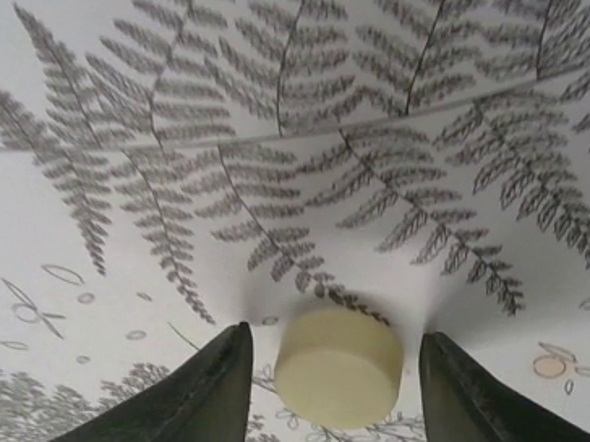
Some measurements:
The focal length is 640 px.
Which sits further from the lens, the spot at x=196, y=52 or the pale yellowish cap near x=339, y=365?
pale yellowish cap near x=339, y=365

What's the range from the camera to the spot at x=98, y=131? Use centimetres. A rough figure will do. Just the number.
13

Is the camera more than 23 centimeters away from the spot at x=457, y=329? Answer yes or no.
no

